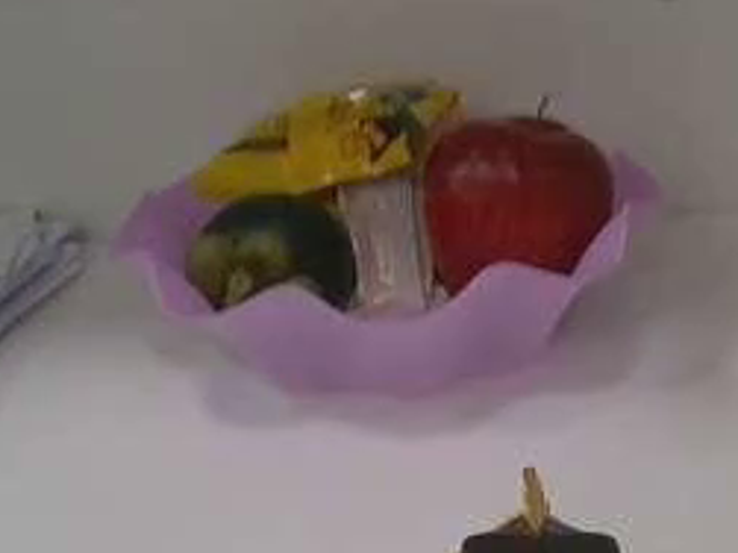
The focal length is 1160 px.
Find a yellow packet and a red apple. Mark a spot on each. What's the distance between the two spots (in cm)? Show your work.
Yellow packet: at (363, 133), depth ≈ 47.0 cm
Red apple: at (521, 189), depth ≈ 44.6 cm
Gap in the image plane ≈ 6.8 cm
Depth gap = 47.0 - 44.6 = 2.4 cm
Distance = √(gap in the image plane² + depth gap²) = √(6.8² + 2.4²) = 7.2 cm
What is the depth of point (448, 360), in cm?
41.6
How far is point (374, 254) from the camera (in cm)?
46.8
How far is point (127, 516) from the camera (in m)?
0.377
